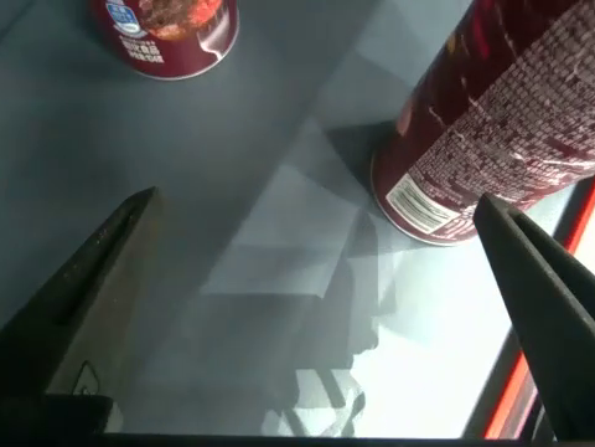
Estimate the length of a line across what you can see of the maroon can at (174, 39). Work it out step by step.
True span ≈ 5.6 cm
Opposite edges: (112, 39), (234, 39)
Apparent span = 234 - 112 = 122 px
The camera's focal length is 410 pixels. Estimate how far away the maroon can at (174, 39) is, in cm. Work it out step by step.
Depth = focal length * true span / apparent span = 410 * 5.6 / 122 = 18.8 cm
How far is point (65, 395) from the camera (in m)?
0.07
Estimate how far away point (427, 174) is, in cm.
14.1
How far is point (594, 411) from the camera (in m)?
0.08
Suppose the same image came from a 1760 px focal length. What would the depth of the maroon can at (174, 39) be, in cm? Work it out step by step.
Depth = focal length * true span / apparent span = 1760 * 5.6 / 122 = 80.8 cm
